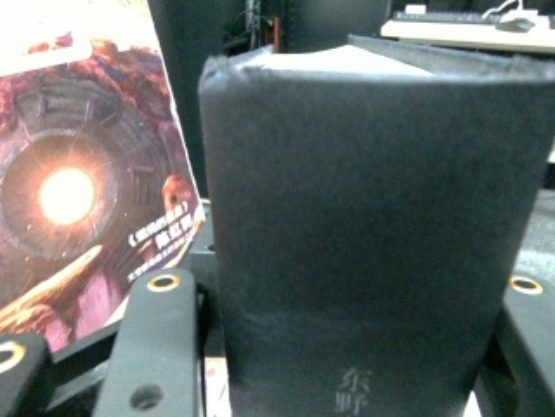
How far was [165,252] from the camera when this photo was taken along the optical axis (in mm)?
213

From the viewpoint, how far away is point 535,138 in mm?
46

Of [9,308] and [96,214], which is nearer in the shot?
[9,308]

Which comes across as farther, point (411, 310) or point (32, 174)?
point (32, 174)

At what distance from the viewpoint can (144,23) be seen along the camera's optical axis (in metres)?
0.179

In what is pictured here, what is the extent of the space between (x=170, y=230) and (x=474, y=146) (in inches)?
7.45

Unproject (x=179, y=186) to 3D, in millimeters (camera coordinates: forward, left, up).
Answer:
(215, 55, 12)

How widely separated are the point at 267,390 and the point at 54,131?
0.134 m

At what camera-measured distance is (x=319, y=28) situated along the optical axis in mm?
1547

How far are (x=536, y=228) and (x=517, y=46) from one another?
33.43 inches

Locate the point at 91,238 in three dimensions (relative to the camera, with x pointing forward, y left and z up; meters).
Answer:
(0.171, 0.083, -0.014)

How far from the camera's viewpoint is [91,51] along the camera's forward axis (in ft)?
0.520

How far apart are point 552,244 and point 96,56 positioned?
1738 mm

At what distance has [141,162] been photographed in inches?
7.45

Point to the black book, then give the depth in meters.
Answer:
(375,235), 0.053 meters

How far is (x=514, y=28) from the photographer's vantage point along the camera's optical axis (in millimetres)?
1066

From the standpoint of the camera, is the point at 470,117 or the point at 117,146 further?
the point at 117,146

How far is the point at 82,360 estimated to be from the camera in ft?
0.230
